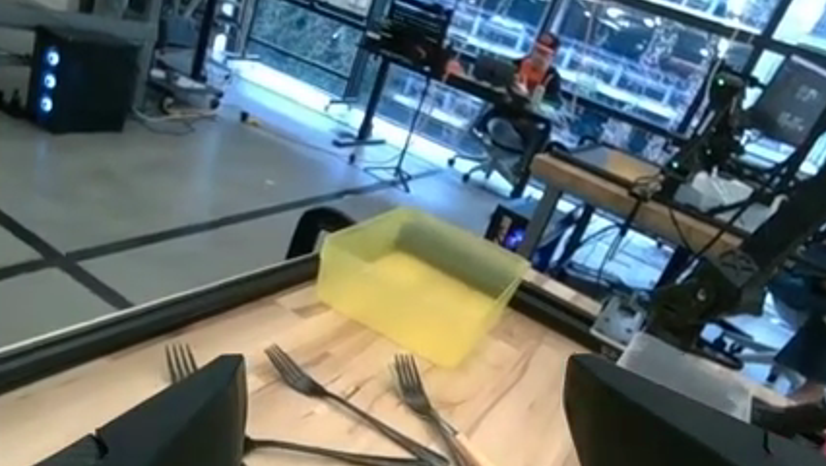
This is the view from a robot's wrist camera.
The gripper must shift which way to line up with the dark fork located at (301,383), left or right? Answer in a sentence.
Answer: Aligning the TCP with the dark fork located at (301,383) requires a shift to the left.
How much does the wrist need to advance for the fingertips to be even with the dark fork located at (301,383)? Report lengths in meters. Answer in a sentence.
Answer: In the pointing direction, the distance still to close between the jaws and the dark fork located at (301,383) is 0.367 meters.
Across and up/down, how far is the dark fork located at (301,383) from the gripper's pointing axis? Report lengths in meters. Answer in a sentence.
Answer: To center the dark fork located at (301,383) on the tool axis, the gripper moves 0.052 meters to the left and 0.210 meters down.
